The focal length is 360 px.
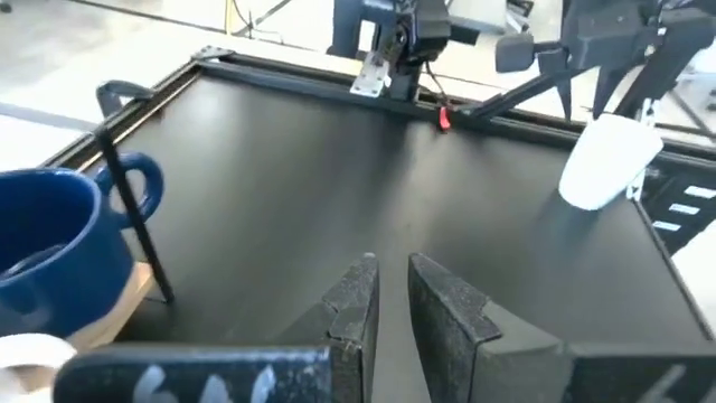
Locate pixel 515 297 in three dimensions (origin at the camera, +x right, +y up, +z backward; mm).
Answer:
(160, -96, -376)

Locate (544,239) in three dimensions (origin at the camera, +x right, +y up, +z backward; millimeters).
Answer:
(225, -42, -443)

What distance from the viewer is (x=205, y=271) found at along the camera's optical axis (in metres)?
0.358

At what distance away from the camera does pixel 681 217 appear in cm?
63.1

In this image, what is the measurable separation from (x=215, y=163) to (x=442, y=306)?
45.8 cm

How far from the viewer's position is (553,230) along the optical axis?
45.6cm

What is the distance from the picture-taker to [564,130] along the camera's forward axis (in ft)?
2.027

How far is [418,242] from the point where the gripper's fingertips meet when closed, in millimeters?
313

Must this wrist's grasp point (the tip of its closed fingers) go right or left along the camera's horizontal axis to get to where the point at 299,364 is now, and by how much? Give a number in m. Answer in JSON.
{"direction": "left", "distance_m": 0.016}

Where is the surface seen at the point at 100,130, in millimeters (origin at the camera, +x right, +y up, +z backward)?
(-155, 44, -213)

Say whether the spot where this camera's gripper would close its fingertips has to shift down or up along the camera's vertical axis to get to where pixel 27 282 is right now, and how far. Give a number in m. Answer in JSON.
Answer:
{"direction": "down", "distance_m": 0.023}

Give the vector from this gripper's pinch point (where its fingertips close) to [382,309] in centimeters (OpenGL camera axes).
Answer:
(1.0, -8.2, -24.0)

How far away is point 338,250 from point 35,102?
257.8 cm

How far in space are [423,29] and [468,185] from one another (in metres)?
0.233

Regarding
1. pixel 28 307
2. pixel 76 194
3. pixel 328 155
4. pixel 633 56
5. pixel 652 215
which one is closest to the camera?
pixel 28 307

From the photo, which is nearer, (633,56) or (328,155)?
(633,56)

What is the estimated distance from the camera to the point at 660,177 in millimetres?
601

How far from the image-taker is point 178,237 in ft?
1.259

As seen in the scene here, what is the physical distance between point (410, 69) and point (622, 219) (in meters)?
0.377

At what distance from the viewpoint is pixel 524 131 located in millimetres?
601

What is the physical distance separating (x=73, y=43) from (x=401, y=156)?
3.223 metres

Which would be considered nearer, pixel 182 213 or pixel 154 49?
pixel 182 213

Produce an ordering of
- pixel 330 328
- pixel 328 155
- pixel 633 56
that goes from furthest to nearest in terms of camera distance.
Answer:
pixel 328 155 → pixel 633 56 → pixel 330 328

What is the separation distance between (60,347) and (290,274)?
19.7cm

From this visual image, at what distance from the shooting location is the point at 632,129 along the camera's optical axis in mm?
449

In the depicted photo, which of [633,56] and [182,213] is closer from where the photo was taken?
[633,56]

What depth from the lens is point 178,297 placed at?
0.335m
